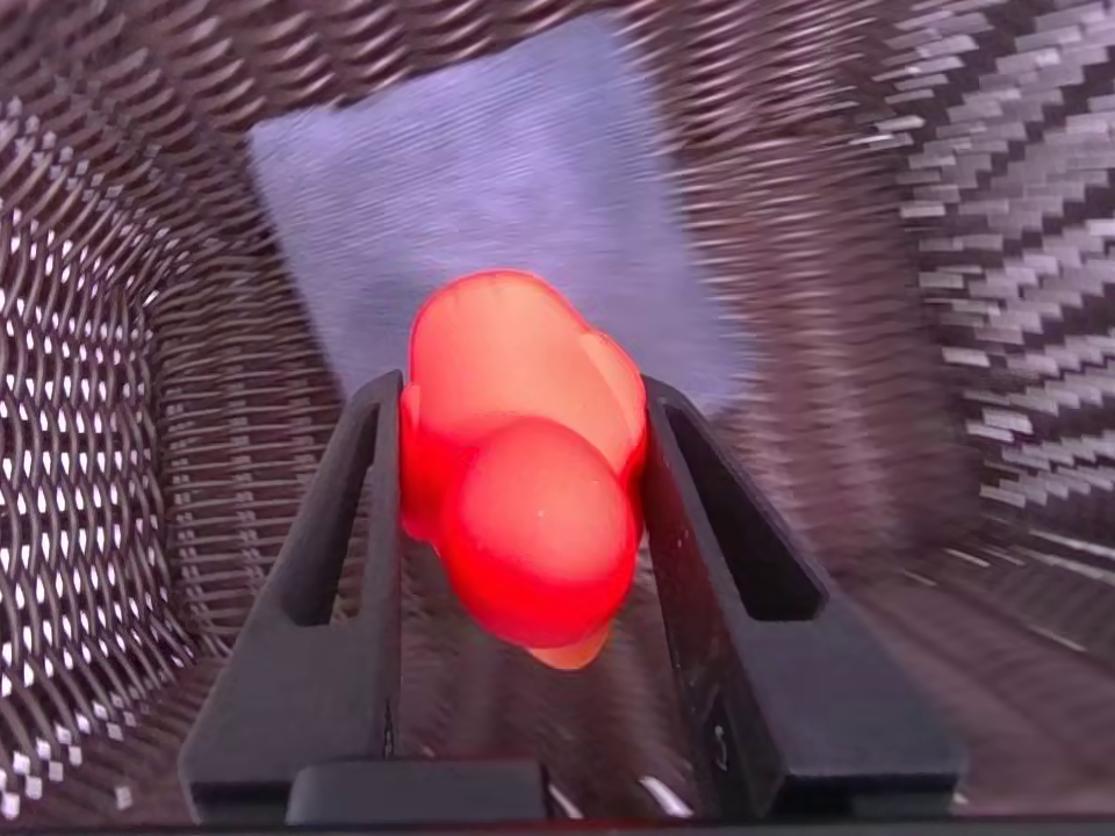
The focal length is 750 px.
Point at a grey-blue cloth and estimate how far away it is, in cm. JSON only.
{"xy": [487, 170], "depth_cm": 16.4}
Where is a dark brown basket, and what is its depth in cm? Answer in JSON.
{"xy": [43, 408], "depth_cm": 20.3}
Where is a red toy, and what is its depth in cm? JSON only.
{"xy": [523, 396], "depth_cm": 10.6}
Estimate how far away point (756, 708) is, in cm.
7.1
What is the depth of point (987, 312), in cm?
19.0
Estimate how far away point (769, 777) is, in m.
0.068
